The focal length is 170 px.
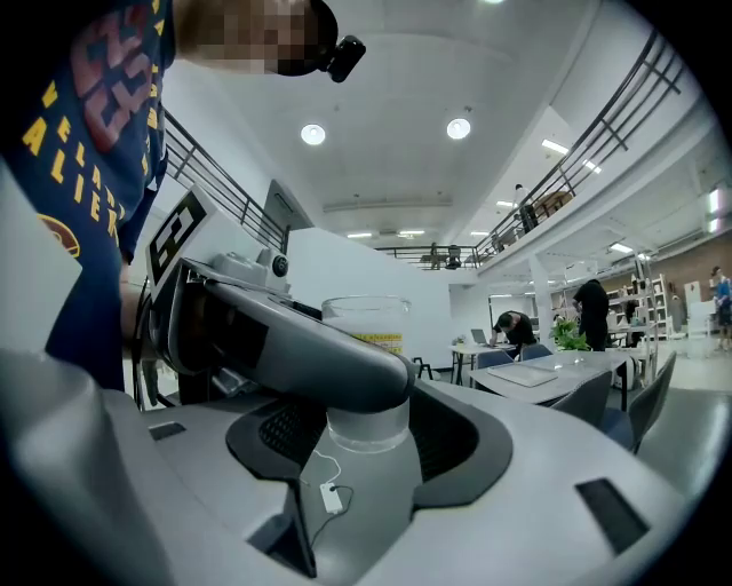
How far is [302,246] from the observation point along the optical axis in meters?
4.216

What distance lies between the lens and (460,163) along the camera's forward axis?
463.2 cm

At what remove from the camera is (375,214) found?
291.11 inches

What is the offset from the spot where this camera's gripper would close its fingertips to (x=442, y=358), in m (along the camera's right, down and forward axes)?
(1.738, 1.422, 3.493)

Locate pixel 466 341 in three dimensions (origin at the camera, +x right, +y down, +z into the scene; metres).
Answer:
(1.334, 0.636, 2.067)

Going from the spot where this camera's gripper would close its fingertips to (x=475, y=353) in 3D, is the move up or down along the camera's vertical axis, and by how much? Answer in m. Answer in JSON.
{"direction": "down", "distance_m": 0.612}

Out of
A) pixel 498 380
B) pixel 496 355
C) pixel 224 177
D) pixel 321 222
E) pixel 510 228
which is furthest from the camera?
pixel 321 222

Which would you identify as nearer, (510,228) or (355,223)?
(510,228)

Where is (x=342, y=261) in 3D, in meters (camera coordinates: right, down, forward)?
(-0.550, -0.767, 4.041)

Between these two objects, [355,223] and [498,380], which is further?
[355,223]

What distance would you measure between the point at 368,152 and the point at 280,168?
109.46 inches

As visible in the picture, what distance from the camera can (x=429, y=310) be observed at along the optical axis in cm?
377.5

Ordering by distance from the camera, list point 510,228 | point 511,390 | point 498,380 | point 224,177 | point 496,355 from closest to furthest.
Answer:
point 511,390 < point 498,380 < point 496,355 < point 224,177 < point 510,228

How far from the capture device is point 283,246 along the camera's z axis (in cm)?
432.0

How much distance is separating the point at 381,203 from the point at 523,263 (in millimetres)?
5680

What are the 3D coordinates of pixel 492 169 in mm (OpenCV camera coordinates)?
(3610, -3533, 3632)

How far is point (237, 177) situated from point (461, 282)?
667.6 cm

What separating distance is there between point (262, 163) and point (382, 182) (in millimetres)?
4223

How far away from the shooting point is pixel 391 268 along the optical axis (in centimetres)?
395.5

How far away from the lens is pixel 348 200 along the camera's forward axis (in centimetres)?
677.9

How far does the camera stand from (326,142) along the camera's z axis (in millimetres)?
4114

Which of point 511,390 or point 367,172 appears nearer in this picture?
point 511,390

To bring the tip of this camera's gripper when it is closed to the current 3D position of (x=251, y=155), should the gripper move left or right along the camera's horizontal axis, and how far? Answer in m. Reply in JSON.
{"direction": "left", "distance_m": 2.581}

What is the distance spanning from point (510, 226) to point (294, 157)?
251.59 inches

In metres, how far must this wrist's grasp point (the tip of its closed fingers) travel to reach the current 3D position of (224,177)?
4.012

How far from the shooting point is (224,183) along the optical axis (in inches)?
91.63

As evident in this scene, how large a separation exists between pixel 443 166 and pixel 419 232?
366.6 centimetres
